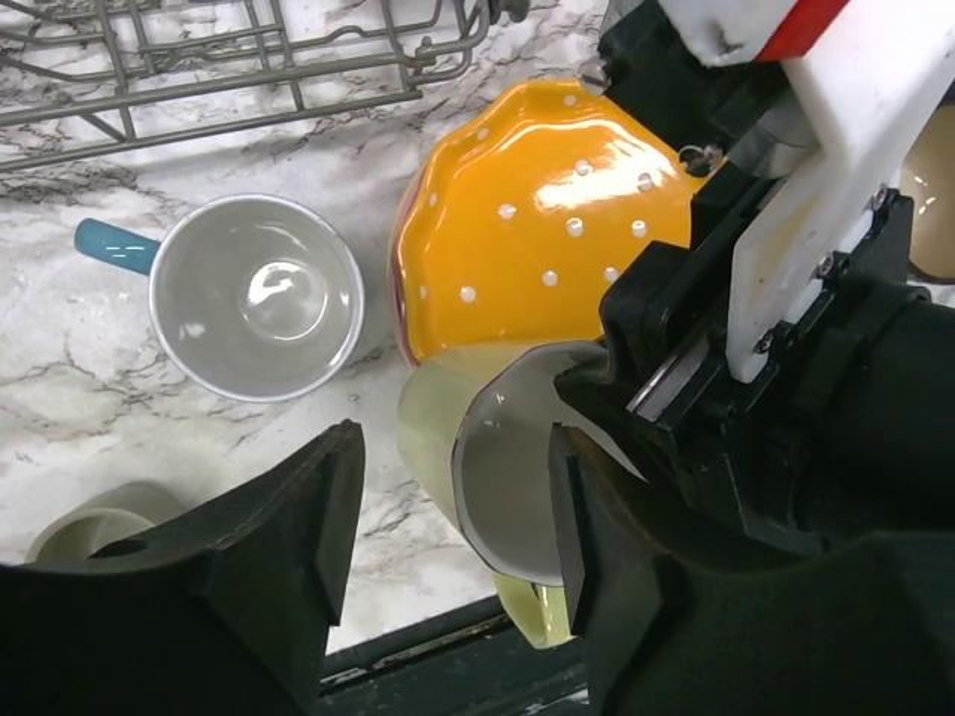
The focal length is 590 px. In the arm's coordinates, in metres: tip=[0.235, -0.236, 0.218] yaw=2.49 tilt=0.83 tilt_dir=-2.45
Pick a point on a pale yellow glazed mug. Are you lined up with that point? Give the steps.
Pale yellow glazed mug: pixel (472, 402)
Going straight down, the gripper lands at: (419, 403)
Error right in the picture ≈ 0.010 m
Error up in the picture ≈ 0.005 m
Picture right, in the arm's axes = (cos(yaw), sin(yaw)) = (cos(2.49), sin(2.49)) = (-0.795, 0.606)
Picture up, in the arm's axes = (-sin(yaw), cos(yaw)) = (-0.606, -0.795)
Move = error right × picture right + error up × picture up = 0.010 × (-0.795, 0.606) + 0.005 × (-0.606, -0.795) = (-0.011, 0.002) m
Goal = tip + move = (0.235, -0.236) + (-0.011, 0.002) = (0.224, -0.234) m
Length of the move = √((-0.011)² + 0.002²) = 0.011 m
Lined up (within 0.02 m)? 0.011 < 0.02, so yes
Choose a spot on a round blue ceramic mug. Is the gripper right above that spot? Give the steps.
Round blue ceramic mug: pixel (257, 290)
Going straight down, the gripper lands at: (419, 403)
Error right in the picture ≈ -0.072 m
Error up in the picture ≈ 0.046 m
Picture right, in the arm's axes = (cos(yaw), sin(yaw)) = (cos(2.49), sin(2.49)) = (-0.795, 0.606)
Picture up, in the arm's axes = (-sin(yaw), cos(yaw)) = (-0.606, -0.795)
Move = error right × picture right + error up × picture up = -0.072 × (-0.795, 0.606) + 0.046 × (-0.606, -0.795) = (0.029, -0.080) m
Goal = tip + move = (0.235, -0.236) + (0.029, -0.080) = (0.264, -0.316) m
Length of the move = √(0.029² + (-0.080)²) = 0.085 m
Lined up (within 0.02 m)? 0.085 ≥ 0.02, so no
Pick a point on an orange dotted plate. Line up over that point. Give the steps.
Orange dotted plate: pixel (534, 202)
Going straight down, the gripper lands at: (419, 403)
Error right in the picture ≈ 0.073 m
Error up in the picture ≈ 0.092 m
Picture right, in the arm's axes = (cos(yaw), sin(yaw)) = (cos(2.49), sin(2.49)) = (-0.795, 0.606)
Picture up, in the arm's axes = (-sin(yaw), cos(yaw)) = (-0.606, -0.795)
Move = error right × picture right + error up × picture up = 0.073 × (-0.795, 0.606) + 0.092 × (-0.606, -0.795) = (-0.114, -0.029) m
Goal = tip + move = (0.235, -0.236) + (-0.114, -0.029) = (0.121, -0.265) m
Length of the move = √((-0.114)² + (-0.029)²) = 0.118 m
Lined up to begin with (within 0.02 m)? 0.118 ≥ 0.02, so no
